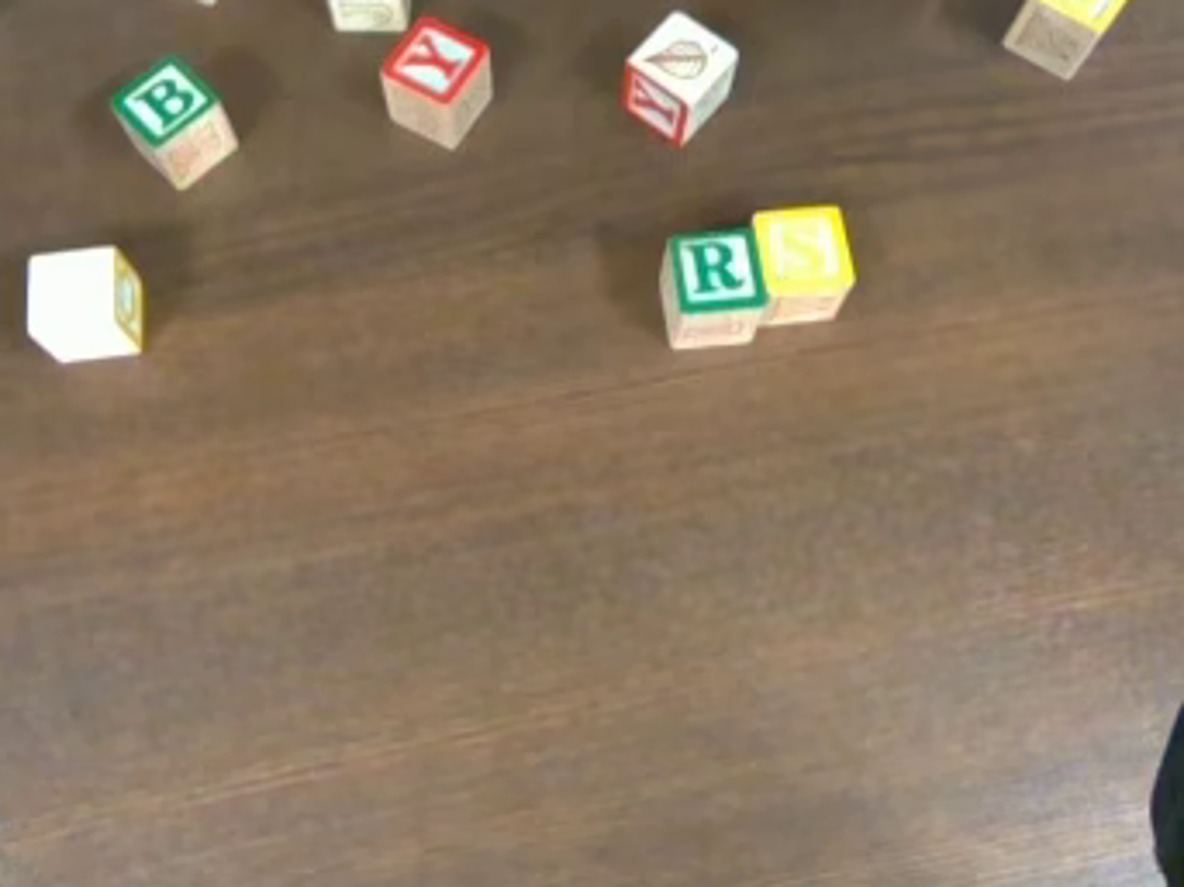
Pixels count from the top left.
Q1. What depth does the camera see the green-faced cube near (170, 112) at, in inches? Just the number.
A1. 15.9

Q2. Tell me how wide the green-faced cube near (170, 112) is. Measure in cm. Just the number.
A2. 3.3

